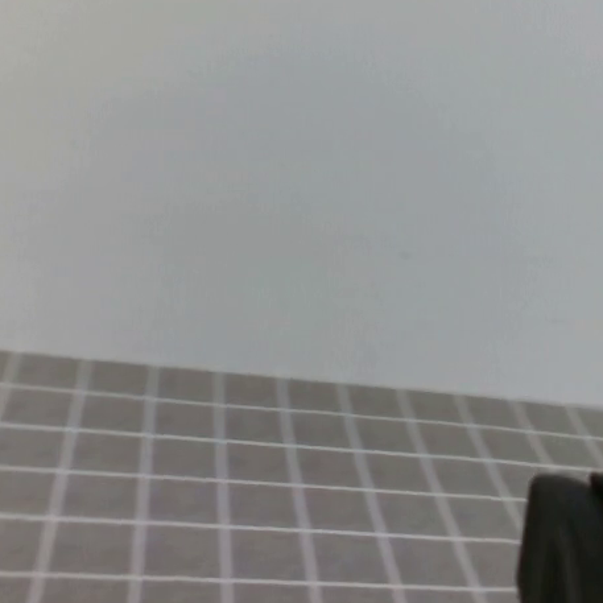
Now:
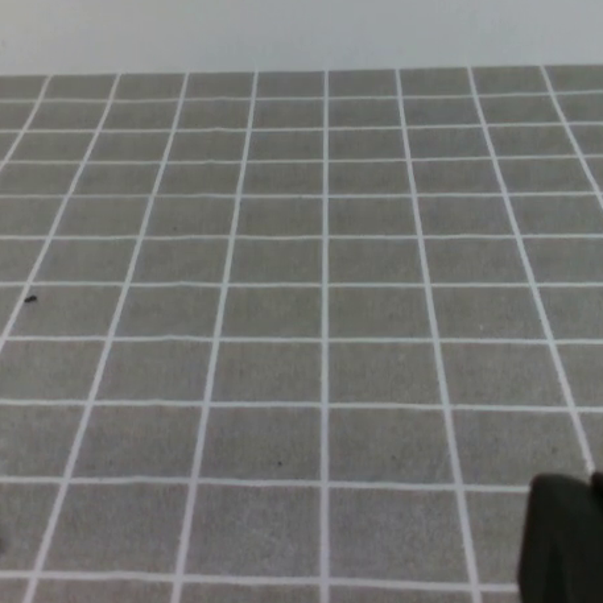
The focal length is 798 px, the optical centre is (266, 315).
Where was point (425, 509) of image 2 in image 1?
out of view
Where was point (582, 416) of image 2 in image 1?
out of view
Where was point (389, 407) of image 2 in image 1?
out of view
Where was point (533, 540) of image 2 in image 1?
on the gripper
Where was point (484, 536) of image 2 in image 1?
out of view
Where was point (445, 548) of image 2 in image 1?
out of view
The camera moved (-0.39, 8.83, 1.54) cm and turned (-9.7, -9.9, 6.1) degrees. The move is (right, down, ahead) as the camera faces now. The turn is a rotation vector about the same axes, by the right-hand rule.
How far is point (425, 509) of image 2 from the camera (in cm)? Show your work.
In image 1: out of view, so can't triangulate
Depth ≈ 29.7 cm
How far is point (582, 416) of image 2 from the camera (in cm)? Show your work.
In image 1: out of view, so can't triangulate
Depth ≈ 32.9 cm
